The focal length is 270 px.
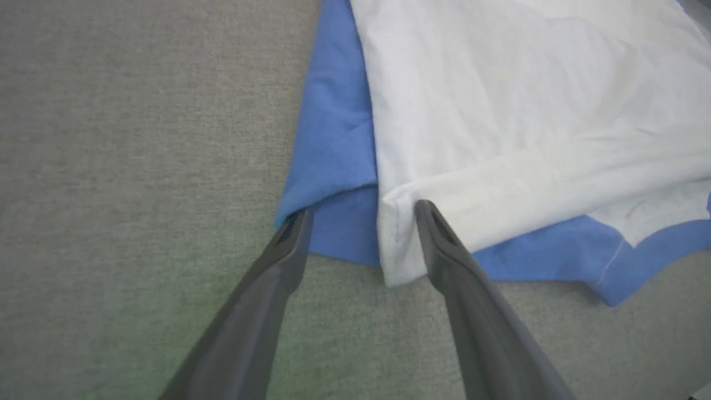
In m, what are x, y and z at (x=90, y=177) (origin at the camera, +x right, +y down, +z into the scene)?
(-0.109, -0.006, 0.108)

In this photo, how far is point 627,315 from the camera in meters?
0.156

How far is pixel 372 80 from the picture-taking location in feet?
0.440

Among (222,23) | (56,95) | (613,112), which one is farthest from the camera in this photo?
(613,112)

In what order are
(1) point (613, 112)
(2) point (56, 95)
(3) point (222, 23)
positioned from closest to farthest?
1. (2) point (56, 95)
2. (3) point (222, 23)
3. (1) point (613, 112)

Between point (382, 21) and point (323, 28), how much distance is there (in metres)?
0.032

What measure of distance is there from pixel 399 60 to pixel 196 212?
0.121 metres

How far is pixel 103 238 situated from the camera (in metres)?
0.102

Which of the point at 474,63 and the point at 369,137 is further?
the point at 474,63

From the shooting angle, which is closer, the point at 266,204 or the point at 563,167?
the point at 266,204

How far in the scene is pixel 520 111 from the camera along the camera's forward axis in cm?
15.3

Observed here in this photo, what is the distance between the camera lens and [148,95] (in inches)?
4.93

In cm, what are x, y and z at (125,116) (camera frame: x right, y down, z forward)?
(-10.3, -3.4, 12.0)

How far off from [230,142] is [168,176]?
2.9cm

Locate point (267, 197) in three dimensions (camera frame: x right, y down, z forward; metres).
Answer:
(-0.038, 0.003, 0.120)

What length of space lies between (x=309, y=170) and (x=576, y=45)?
0.655ft

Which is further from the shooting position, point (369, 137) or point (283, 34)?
point (283, 34)

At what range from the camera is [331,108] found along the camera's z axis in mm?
130

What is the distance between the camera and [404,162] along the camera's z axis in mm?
124

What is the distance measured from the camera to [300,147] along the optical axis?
0.404ft

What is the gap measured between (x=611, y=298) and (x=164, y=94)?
251 mm

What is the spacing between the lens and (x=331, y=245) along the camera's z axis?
0.117 meters

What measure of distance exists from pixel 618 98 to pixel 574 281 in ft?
0.408
